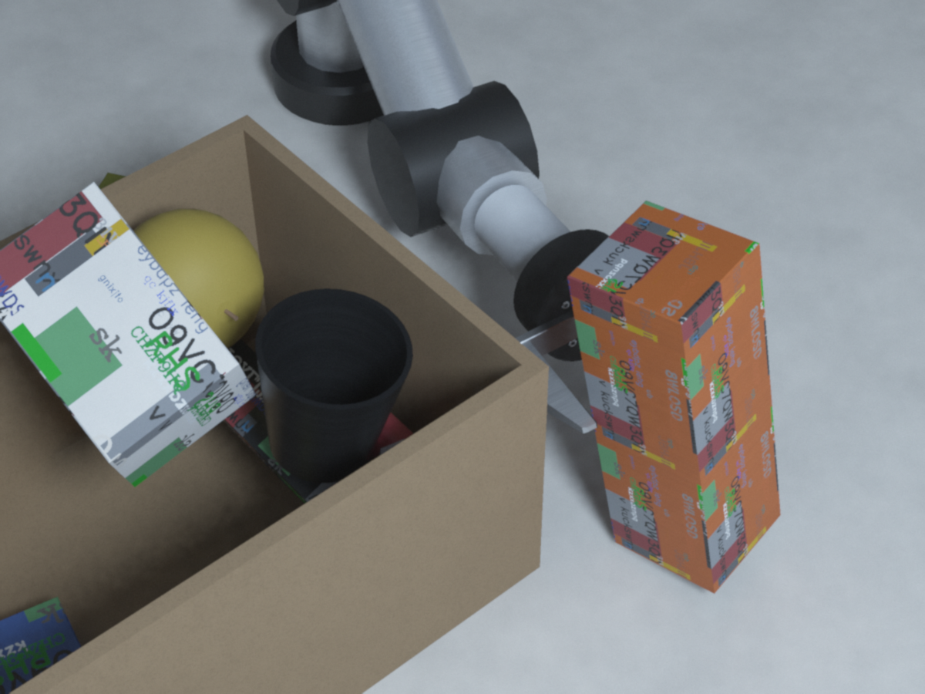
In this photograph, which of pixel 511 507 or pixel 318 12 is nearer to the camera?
pixel 511 507

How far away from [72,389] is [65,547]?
7.64 inches

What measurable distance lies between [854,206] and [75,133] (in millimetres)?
556

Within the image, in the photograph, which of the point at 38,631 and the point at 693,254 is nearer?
the point at 693,254

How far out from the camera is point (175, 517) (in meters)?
1.027

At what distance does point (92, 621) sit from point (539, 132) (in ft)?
1.629

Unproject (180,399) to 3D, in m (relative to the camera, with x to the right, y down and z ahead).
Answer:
(-0.136, 0.025, 0.847)

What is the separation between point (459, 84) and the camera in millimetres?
1113

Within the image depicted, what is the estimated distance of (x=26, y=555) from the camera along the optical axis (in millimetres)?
1009

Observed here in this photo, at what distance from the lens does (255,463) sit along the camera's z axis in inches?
41.54

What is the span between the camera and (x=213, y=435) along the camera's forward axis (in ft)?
3.511

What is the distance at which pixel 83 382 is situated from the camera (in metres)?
0.850

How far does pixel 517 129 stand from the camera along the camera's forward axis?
1100mm

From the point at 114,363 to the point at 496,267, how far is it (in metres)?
0.378

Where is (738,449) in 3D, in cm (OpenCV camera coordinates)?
(14.6, 5.4, 93.0)

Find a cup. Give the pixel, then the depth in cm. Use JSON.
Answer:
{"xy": [329, 368], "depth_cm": 93.8}

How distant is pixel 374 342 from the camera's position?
0.917 metres

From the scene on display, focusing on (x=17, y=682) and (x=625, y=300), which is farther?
(x=17, y=682)
